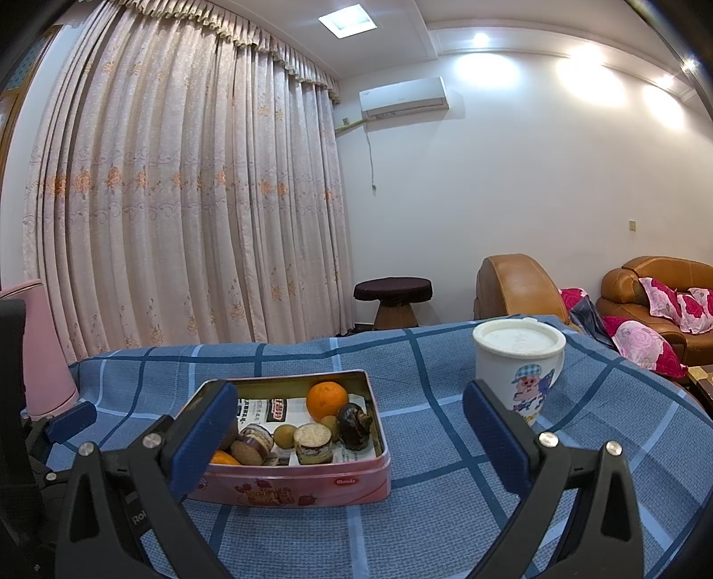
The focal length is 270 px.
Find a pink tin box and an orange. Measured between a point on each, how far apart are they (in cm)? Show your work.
Pink tin box: pixel (312, 488), depth ≈ 16.3 cm
Orange: pixel (326, 400), depth ≈ 27.1 cm
Difference in the image plane ≈ 3.3 cm
Depth difference = 27.1 - 16.3 = 10.8 cm
Total distance = √(difference in the image plane² + depth difference²) = √(3.3² + 10.8²) = 11.3 cm
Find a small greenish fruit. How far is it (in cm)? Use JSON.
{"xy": [284, 436], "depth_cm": 23.5}
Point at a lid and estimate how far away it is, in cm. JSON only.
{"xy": [520, 340], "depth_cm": 23.1}
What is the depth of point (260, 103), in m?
1.43
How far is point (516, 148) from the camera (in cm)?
176.7
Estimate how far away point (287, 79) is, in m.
1.61
